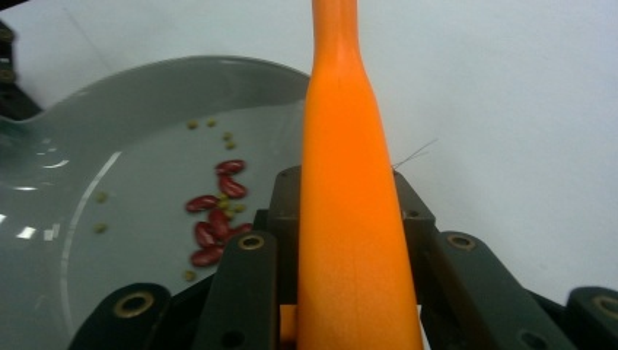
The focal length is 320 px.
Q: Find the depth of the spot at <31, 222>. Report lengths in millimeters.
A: Measured from the camera, the spot at <31, 222> is 162 millimetres away.
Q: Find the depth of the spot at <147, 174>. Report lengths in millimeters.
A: Measured from the camera, the spot at <147, 174> is 174 millimetres away.
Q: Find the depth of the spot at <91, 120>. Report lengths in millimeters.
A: Measured from the camera, the spot at <91, 120> is 173 millimetres away.
